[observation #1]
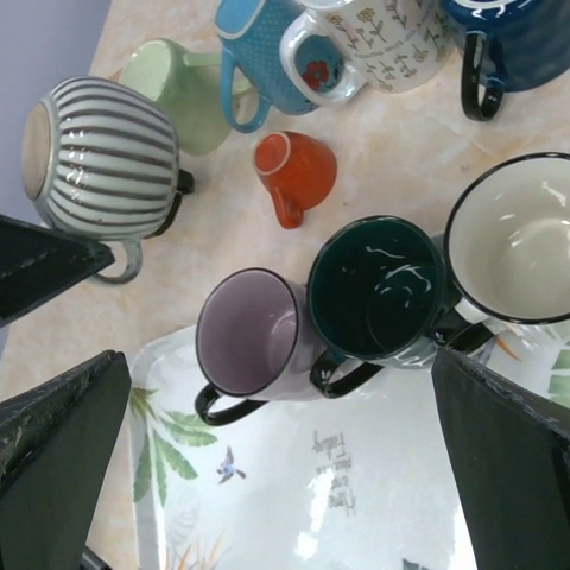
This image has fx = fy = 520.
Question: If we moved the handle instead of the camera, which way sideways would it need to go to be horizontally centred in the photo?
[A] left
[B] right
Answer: A

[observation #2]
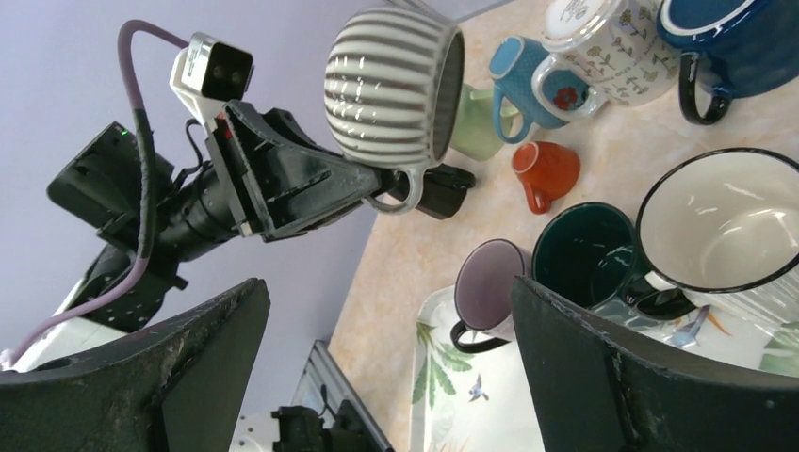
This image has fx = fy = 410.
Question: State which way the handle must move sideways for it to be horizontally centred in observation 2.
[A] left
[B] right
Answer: A

